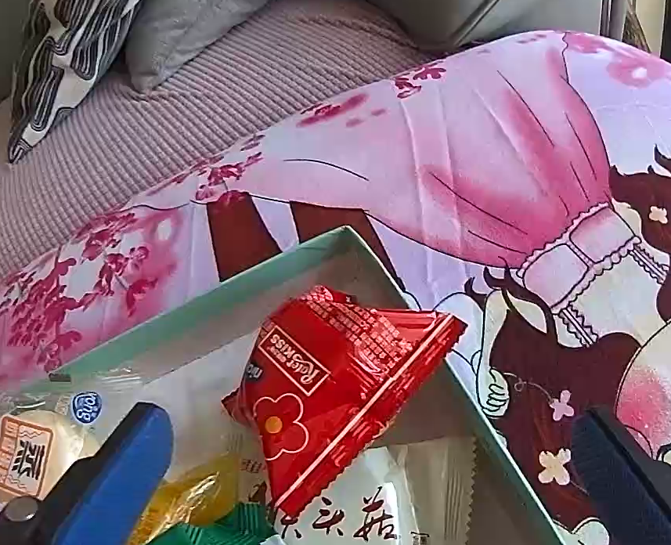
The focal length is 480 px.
Looking at this photo, is the point at (323, 494) farther from the camera than the point at (580, 177)?
No.
Looking at this photo, is the point at (516, 452) farther from the camera than the point at (202, 364)?
No.
Looking at this photo, is the point at (24, 502) farther from the camera than the point at (495, 177)?
No.
